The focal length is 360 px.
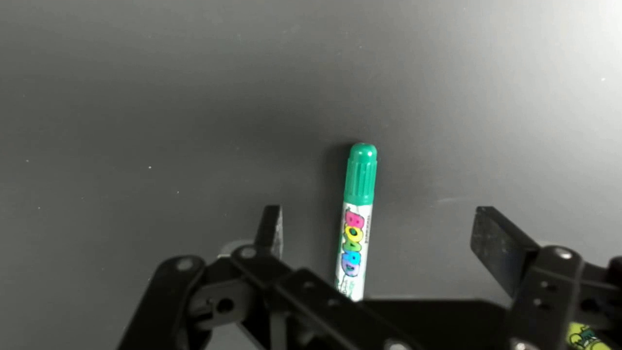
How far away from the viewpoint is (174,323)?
0.278ft

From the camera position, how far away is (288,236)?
0.227 m

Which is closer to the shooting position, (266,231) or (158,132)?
(266,231)

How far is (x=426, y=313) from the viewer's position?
91mm

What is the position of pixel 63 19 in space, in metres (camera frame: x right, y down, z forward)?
(-0.128, -0.081, 0.184)

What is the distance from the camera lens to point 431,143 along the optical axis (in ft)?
0.681

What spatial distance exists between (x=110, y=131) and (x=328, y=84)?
0.127m

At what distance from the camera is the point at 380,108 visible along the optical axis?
201mm

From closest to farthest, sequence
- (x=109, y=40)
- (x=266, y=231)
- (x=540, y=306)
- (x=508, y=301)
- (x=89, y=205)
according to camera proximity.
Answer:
(x=540, y=306) → (x=266, y=231) → (x=109, y=40) → (x=89, y=205) → (x=508, y=301)

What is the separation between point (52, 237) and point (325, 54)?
20.4 centimetres

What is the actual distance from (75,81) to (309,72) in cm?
12.7

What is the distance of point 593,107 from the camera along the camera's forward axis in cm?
20.1

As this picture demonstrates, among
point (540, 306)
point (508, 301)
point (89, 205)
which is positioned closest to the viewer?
point (540, 306)

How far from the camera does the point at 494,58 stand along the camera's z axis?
19.2 centimetres

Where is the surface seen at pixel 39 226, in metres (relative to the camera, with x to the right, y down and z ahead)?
(-0.171, 0.031, 0.223)

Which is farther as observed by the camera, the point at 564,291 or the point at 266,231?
the point at 266,231

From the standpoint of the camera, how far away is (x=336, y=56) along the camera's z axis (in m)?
0.191

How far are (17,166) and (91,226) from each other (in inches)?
2.09

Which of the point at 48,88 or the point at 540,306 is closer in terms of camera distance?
the point at 540,306

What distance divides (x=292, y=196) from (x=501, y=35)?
0.474 feet

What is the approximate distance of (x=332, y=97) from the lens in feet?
0.650

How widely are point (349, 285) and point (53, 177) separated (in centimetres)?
18.8

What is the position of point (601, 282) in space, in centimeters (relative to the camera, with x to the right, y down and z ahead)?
(8.9, 3.3, 11.0)
